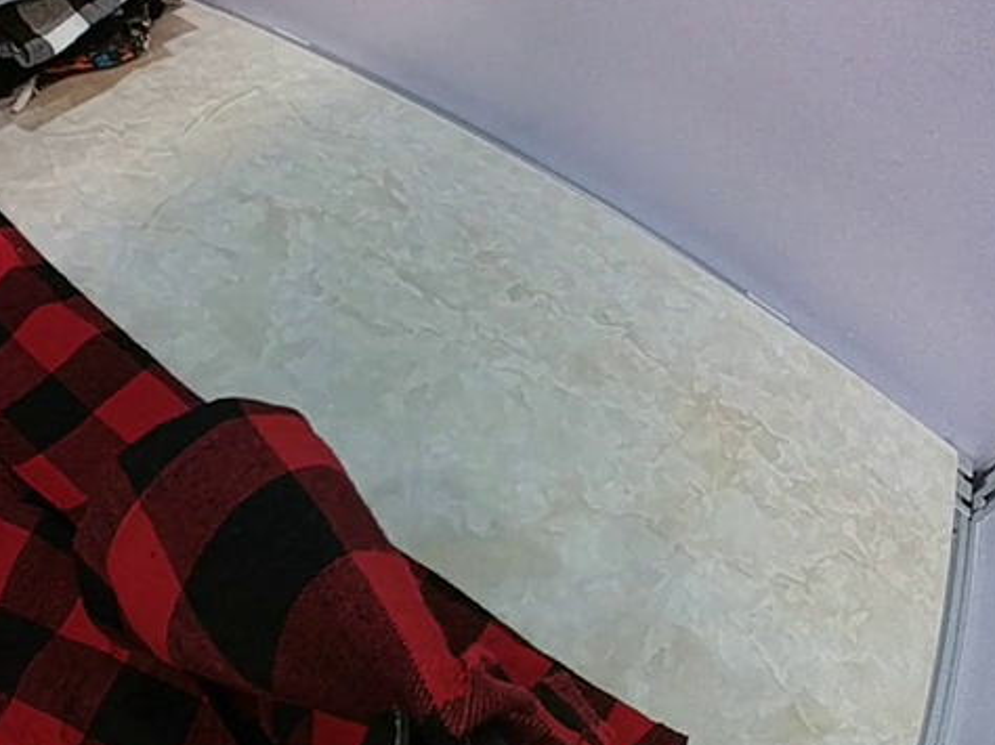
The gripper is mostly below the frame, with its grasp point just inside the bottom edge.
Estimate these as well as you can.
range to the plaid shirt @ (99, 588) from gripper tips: 13.2 cm.
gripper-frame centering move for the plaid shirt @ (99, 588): 9.4 cm left, 4.8 cm down.
